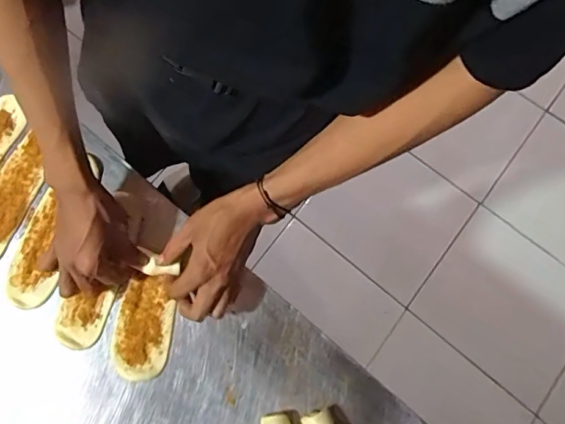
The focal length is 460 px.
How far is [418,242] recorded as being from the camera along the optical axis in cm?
154.1

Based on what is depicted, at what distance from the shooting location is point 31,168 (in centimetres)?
55.6

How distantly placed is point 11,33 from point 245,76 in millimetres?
217

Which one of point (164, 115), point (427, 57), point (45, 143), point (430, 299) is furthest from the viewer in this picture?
point (430, 299)

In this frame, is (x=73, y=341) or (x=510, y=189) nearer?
(x=73, y=341)

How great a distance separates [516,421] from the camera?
59.26 inches

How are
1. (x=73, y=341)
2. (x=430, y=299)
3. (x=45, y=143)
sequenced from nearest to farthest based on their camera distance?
(x=45, y=143) → (x=73, y=341) → (x=430, y=299)

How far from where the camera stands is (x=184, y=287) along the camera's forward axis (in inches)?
20.42

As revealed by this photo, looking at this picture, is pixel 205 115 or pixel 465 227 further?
pixel 465 227

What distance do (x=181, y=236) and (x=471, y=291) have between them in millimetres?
1225

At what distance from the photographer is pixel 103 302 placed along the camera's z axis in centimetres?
55.7

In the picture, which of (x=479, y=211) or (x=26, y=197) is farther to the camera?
(x=479, y=211)

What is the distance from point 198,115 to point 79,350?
1.064ft

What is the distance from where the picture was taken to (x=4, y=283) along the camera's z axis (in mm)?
537

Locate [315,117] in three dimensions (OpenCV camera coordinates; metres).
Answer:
(0.030, -0.096, 0.462)

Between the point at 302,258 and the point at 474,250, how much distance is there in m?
0.531

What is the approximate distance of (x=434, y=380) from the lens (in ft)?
4.807

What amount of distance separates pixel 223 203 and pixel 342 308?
1.012 meters

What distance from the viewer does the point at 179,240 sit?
532mm

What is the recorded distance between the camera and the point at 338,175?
0.469 metres

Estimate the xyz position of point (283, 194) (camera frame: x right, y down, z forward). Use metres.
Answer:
(-0.003, -0.021, 0.497)

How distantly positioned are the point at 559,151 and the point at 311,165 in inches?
58.42

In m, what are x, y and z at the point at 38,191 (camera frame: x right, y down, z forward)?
(-0.324, -0.024, 0.555)
